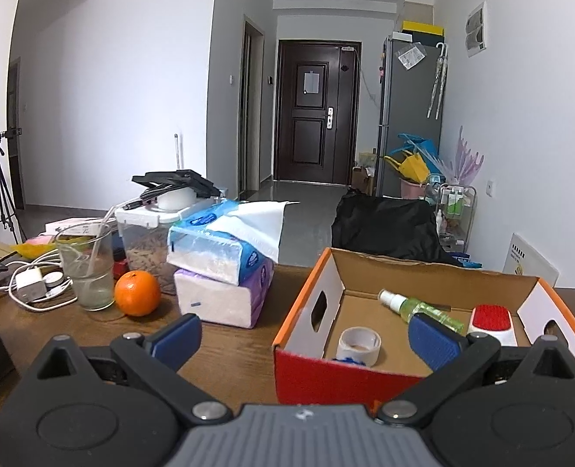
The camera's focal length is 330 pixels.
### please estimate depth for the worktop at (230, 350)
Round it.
Along the camera's viewing axis, the worktop at (230, 350) is 1 ft out.

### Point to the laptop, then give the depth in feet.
I'd need a view that shows the laptop, and this one doesn't.

